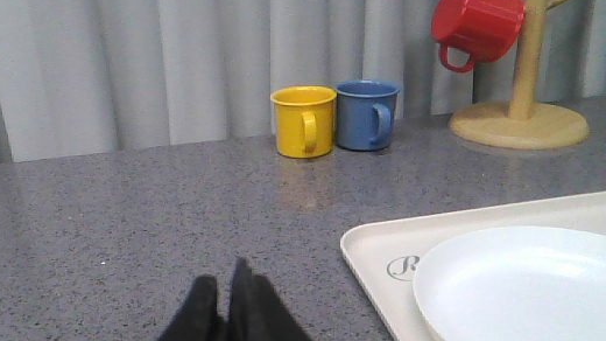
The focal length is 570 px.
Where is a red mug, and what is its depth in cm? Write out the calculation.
Location: (478, 21)
Endpoints: (432, 20), (514, 40)
Span in the image = √((514 - 432)² + (40 - 20)²) = 84 px
Actual span ≈ 9.3 cm
Depth = focal length × actual span / span in the image = 570 × 9.3 / 84 = 63.1 cm
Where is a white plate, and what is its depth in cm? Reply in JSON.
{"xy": [511, 298], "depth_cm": 39.5}
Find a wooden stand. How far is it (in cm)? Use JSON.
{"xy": [521, 123], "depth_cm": 69.3}
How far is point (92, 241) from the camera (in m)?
0.522
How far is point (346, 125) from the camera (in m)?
0.674
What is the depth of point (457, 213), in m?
0.492
